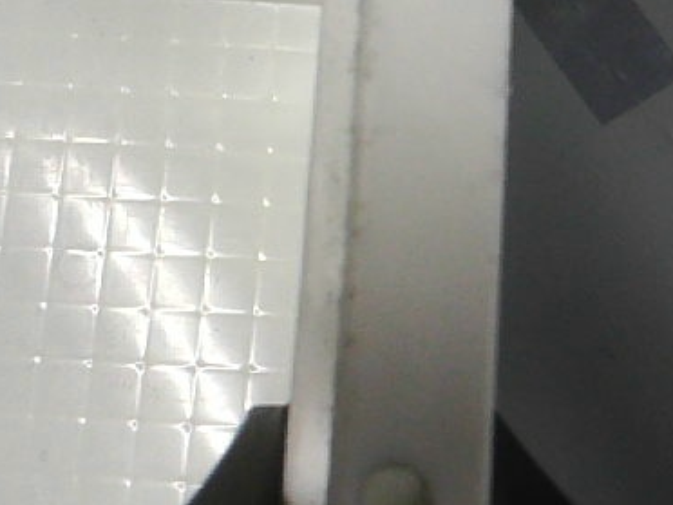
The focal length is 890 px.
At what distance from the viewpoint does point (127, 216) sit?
0.478 metres

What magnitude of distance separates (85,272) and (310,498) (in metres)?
0.402

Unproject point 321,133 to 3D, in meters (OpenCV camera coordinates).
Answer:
(-0.002, -0.012, 0.090)

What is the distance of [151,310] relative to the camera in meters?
0.488

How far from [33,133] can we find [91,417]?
0.154 meters

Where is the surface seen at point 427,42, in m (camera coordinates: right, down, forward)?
(0.009, -0.021, 0.088)

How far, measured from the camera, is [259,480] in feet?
0.313

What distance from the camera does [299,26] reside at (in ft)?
1.834

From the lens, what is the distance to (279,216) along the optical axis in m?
0.543

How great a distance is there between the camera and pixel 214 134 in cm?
47.3

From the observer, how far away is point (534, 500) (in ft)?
0.308

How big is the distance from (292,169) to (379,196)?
1.444ft

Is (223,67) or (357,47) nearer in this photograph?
(357,47)

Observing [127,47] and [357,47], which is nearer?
[357,47]

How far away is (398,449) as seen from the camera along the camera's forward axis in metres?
0.081

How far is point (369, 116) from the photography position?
8.8 cm

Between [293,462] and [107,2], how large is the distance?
17.69 inches

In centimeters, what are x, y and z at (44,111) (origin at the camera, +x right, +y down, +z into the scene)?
(-15.4, -7.5, 48.1)

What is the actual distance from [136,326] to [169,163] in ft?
0.291

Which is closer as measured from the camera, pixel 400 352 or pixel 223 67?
pixel 400 352

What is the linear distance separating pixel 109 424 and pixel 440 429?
1.440ft
